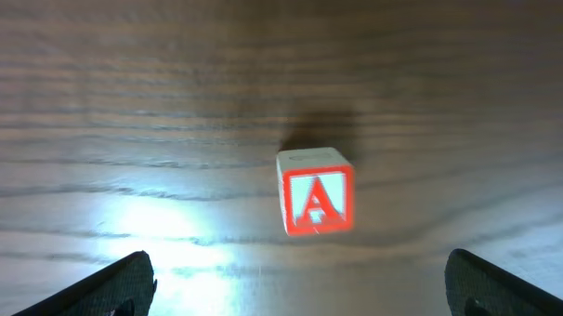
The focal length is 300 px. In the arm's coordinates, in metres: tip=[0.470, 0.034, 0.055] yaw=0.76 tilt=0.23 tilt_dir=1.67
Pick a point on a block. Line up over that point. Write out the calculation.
Block: at (314, 170)
Where the gripper would land: (282, 225)
Gap right in the picture ≈ 0.013 m
Gap up in the picture ≈ 0.024 m
Picture right, in the arm's axes = (cos(yaw), sin(yaw)) = (cos(0.76), sin(0.76)) = (0.725, 0.689)
Picture up, in the arm's axes = (-sin(yaw), cos(yaw)) = (-0.689, 0.725)
Move = gap right × picture right + gap up × picture up = 0.013 × (0.725, 0.689) + 0.024 × (-0.689, 0.725) = (-0.007, 0.026) m
Goal = tip + move = (0.470, 0.034) + (-0.007, 0.026) = (0.463, 0.060) m
Distance to move = √((-0.007)² + 0.026²) = 0.027 m
Lined up already (within 0.02 m)? 0.027 ≥ 0.02, so no
